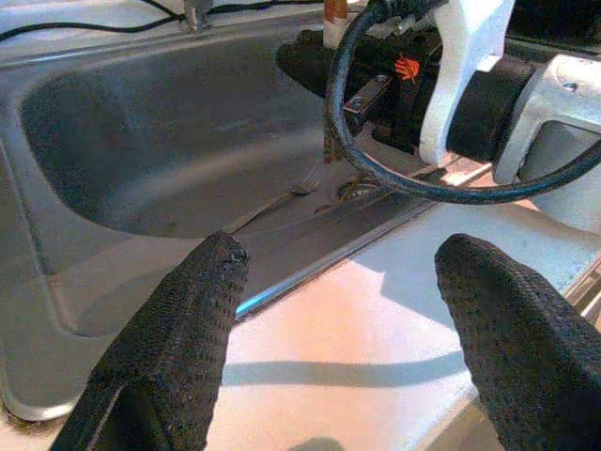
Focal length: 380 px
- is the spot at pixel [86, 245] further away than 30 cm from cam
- no
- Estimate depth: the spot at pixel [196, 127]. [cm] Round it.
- approximately 50 cm
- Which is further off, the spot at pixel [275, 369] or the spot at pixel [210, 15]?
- the spot at pixel [210, 15]
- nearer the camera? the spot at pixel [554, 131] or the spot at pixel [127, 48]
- the spot at pixel [554, 131]
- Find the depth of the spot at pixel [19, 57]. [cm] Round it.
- approximately 38 cm
